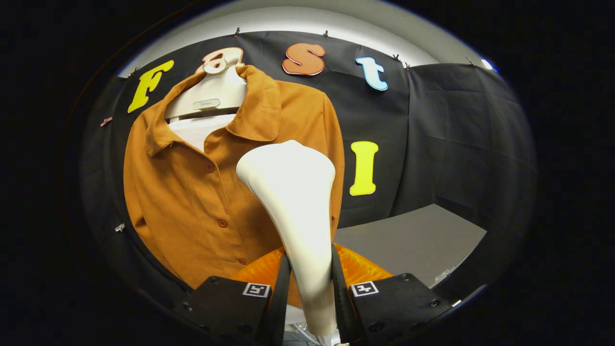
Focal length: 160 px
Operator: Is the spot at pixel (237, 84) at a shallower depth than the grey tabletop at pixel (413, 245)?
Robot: Yes
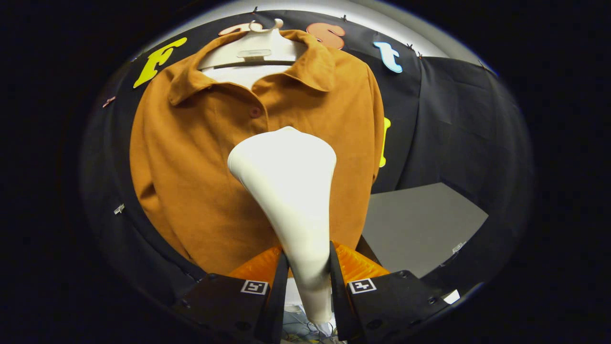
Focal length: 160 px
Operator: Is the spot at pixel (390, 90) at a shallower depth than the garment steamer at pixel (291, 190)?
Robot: No
